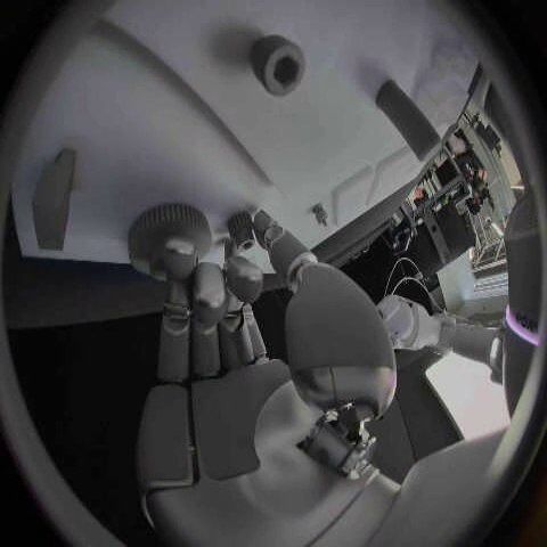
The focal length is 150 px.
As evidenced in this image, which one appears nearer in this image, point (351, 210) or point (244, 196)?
point (244, 196)

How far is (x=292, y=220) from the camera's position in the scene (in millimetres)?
172

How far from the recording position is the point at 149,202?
0.07 m

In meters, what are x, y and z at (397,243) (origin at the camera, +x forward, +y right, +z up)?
(1.095, 1.160, 0.213)

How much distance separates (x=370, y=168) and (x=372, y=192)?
68 millimetres

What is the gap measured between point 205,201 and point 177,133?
4.3cm

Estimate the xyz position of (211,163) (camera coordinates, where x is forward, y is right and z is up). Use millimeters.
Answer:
(70, -30, 46)

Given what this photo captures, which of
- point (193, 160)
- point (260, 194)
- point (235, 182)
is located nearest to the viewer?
point (193, 160)

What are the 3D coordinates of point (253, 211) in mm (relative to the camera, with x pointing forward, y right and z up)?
(125, -13, 41)

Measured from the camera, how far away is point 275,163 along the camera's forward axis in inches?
2.93

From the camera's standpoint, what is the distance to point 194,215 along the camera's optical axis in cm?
8.8

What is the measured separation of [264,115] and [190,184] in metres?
0.05

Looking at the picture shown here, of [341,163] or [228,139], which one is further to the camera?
[341,163]

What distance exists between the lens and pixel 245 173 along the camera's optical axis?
0.09m

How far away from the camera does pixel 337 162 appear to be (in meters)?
0.10

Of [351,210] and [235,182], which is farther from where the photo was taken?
[351,210]

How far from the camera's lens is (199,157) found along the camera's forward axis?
0.211ft

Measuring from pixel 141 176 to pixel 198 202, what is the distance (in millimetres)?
39

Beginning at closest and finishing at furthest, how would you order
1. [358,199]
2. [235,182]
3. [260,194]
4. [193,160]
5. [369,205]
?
[193,160]
[235,182]
[260,194]
[358,199]
[369,205]

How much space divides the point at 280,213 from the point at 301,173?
5.6 cm

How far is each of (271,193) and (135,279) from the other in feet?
0.50

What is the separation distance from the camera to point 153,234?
0.07 meters

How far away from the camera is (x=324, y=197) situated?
0.16 metres
